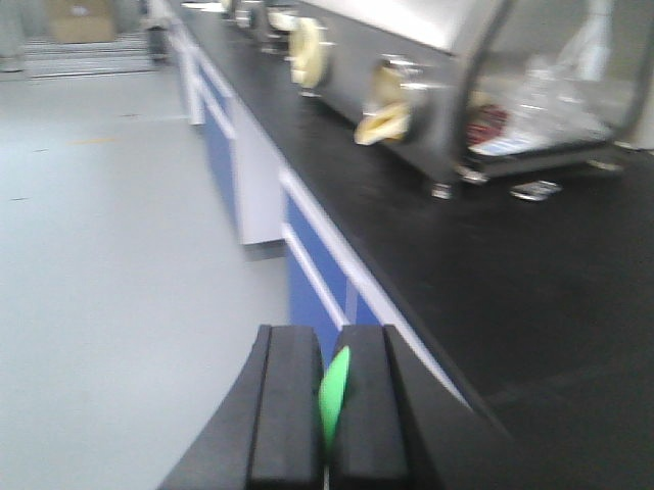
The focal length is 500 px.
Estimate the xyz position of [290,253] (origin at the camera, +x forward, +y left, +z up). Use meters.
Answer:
(1.162, 0.082, -0.058)

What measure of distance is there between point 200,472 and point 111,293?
1894mm

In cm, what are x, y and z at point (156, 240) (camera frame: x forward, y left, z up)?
(212.3, 71.1, -5.0)

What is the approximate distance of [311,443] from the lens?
0.259 feet

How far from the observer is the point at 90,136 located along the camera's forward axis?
3.147 metres

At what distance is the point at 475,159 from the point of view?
2.608ft

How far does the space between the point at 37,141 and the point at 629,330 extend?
3282 mm

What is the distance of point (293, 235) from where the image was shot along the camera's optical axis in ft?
3.662

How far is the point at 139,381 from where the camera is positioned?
1.451m

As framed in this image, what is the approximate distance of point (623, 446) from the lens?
431 mm

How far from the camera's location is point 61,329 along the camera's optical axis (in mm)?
1634

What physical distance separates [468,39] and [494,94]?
0.507 feet

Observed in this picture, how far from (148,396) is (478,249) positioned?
1087 millimetres

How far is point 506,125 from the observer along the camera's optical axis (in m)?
0.878

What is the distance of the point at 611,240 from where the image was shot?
73.0 centimetres

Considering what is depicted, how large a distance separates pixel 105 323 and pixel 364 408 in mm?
1758

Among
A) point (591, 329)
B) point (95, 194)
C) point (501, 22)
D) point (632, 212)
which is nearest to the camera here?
point (591, 329)

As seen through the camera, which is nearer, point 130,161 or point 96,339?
point 96,339

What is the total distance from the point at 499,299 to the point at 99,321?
145.0 centimetres

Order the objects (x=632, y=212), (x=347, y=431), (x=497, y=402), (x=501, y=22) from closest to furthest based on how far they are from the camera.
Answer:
(x=347, y=431)
(x=497, y=402)
(x=501, y=22)
(x=632, y=212)

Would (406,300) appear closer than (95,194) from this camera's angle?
Yes

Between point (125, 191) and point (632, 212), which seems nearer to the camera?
point (632, 212)

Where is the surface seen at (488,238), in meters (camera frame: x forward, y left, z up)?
(0.724, -0.232, -0.014)
